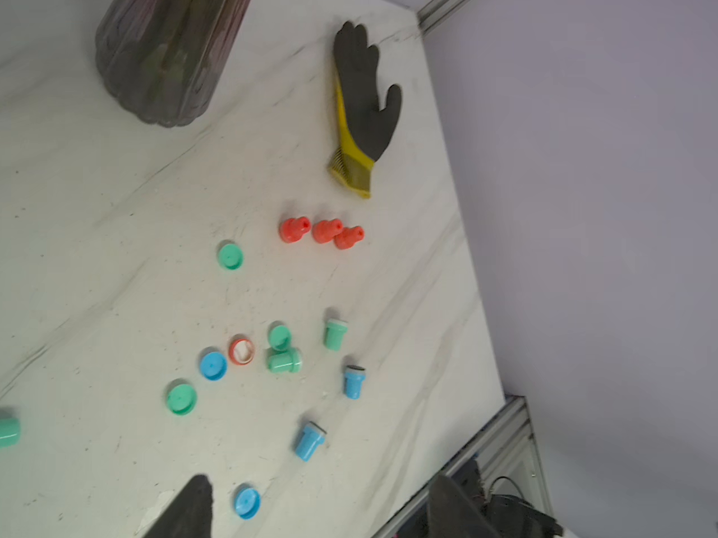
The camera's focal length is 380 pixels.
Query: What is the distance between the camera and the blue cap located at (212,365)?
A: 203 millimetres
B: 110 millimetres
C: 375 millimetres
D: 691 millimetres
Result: C
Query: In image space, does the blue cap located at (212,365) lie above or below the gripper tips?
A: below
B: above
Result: B
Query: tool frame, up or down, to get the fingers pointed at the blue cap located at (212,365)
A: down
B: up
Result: A
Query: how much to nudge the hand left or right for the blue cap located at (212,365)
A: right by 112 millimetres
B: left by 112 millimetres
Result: B
